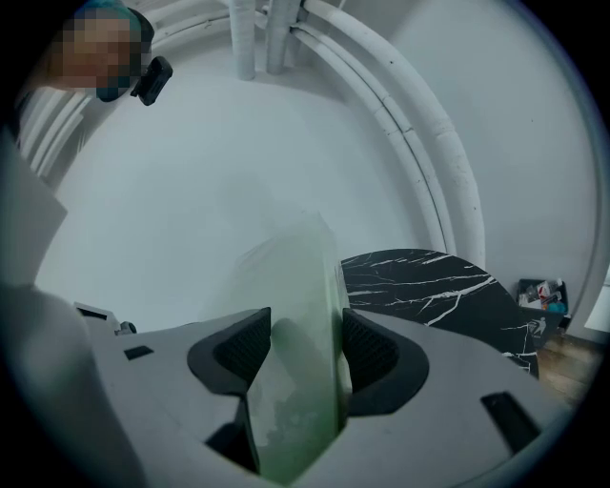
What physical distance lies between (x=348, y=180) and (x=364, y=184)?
105mm

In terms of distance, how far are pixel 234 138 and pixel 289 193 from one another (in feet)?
1.341

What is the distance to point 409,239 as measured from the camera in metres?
0.837

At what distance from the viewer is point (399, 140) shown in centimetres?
43.7

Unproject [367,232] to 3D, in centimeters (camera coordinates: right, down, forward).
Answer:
(34.2, -5.8, 76.0)

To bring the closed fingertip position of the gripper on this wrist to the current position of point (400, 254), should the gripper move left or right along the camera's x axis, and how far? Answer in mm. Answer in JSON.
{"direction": "right", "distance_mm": 317}

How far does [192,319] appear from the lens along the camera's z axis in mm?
568

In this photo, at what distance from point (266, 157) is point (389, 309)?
760 millimetres

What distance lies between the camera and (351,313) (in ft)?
0.269

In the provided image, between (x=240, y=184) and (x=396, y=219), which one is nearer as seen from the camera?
(x=240, y=184)

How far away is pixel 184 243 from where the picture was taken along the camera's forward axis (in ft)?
1.835

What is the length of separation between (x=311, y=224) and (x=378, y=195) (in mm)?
452

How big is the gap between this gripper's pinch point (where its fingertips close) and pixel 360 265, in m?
0.451

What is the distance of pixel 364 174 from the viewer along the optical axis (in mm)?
747

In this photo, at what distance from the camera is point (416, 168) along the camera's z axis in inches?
17.53

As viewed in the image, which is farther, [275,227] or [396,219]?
[396,219]

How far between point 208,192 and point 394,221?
1.031 metres

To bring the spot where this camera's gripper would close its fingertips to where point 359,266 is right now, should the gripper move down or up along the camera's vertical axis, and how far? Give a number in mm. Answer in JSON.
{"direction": "down", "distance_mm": 35}

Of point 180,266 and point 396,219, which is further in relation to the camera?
point 396,219

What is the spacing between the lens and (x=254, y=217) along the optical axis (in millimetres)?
634

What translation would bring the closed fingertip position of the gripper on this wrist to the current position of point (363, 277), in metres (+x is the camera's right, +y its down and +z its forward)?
(0.187, 0.057, 0.316)

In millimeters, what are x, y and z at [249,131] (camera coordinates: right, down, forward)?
(-289, -573, 602)

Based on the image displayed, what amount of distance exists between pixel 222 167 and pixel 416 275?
2.783 ft

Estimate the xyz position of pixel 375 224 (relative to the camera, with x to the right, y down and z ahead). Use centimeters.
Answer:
(39.5, -10.3, 77.0)

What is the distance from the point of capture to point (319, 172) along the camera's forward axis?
691 millimetres
